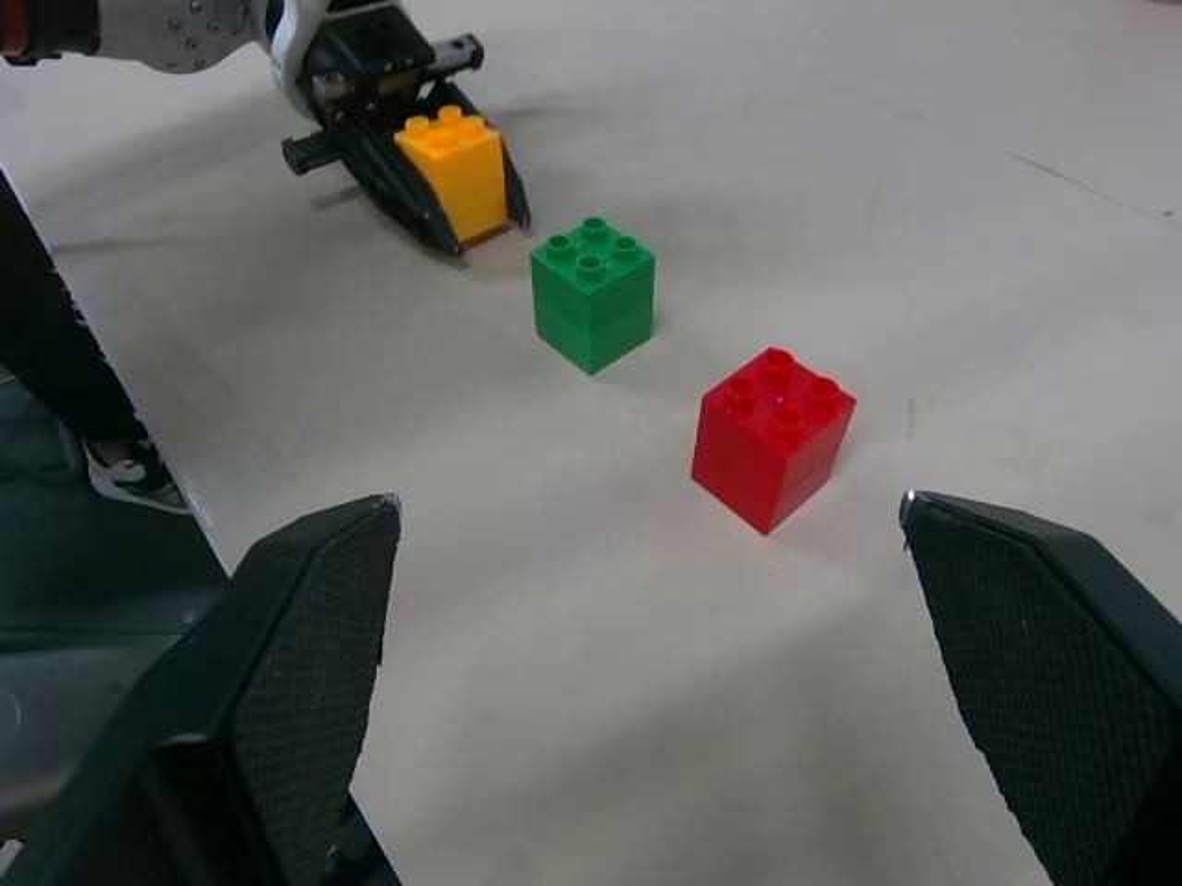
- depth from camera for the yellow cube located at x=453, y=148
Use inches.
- 10.8 inches
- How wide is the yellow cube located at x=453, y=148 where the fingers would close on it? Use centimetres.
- 3.2 centimetres
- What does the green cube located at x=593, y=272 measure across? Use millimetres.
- 40 millimetres
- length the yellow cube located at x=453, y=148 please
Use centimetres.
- 4.7 centimetres
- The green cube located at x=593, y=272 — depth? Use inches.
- 9.1 inches
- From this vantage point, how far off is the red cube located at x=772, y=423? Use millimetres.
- 190 millimetres
